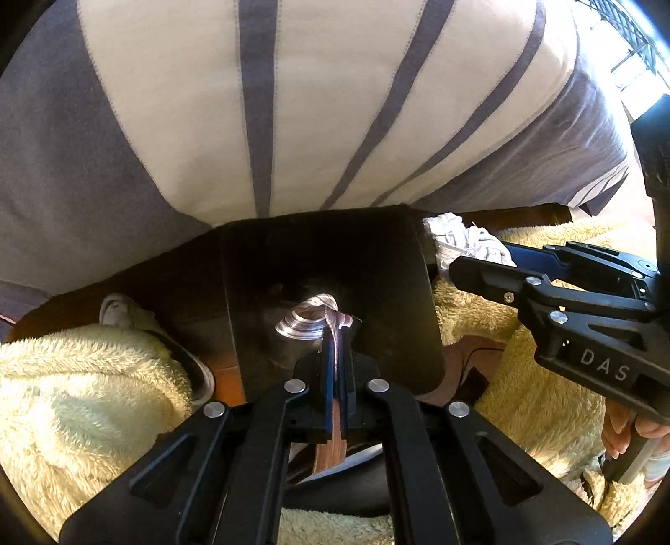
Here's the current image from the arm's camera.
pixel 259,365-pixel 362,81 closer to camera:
Pixel 362,81
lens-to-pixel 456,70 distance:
7 cm
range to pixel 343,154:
12 cm
